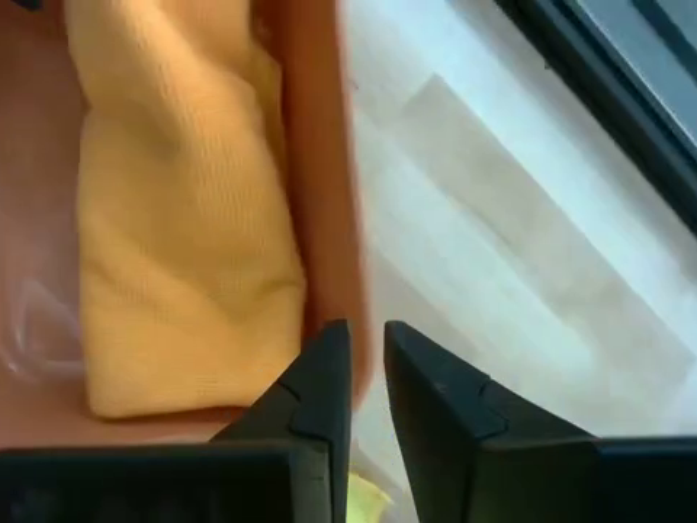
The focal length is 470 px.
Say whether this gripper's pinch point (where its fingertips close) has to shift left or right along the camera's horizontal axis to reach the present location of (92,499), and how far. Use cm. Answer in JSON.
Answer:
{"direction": "left", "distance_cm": 2.6}

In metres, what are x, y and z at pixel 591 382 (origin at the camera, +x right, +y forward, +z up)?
(0.130, 0.255, -0.065)

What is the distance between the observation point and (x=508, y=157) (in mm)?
246

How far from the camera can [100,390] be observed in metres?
0.156

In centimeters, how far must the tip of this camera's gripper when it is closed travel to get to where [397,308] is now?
12.0

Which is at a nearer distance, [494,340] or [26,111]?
[26,111]

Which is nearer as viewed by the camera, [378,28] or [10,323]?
[10,323]

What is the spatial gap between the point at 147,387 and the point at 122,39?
112 mm

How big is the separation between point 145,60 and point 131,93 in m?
0.013

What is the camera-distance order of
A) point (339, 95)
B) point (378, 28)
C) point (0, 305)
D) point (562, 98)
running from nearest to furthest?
point (339, 95) → point (0, 305) → point (378, 28) → point (562, 98)

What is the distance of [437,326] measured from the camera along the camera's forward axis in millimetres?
233

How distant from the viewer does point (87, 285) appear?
16.0 cm

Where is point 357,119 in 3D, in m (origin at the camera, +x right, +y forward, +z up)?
(0.004, 0.225, 0.067)

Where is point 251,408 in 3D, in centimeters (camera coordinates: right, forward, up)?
(-1.3, 6.5, -2.0)

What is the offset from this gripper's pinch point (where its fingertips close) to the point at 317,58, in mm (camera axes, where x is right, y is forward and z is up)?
(-17, 46, 86)

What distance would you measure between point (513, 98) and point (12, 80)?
22.9cm

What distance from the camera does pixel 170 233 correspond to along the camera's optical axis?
159mm

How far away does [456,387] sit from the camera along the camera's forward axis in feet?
0.240

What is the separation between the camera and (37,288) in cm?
18.2

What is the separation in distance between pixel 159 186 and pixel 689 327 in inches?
11.37

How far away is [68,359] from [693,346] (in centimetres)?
31.9

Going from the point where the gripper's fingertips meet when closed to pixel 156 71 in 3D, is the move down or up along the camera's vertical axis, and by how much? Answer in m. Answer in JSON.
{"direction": "up", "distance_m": 0.077}

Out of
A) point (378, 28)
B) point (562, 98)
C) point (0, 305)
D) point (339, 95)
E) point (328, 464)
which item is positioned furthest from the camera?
point (562, 98)

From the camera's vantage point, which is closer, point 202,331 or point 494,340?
point 202,331

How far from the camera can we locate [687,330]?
27.2 centimetres

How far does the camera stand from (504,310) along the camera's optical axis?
24.3cm

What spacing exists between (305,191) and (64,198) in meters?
0.100
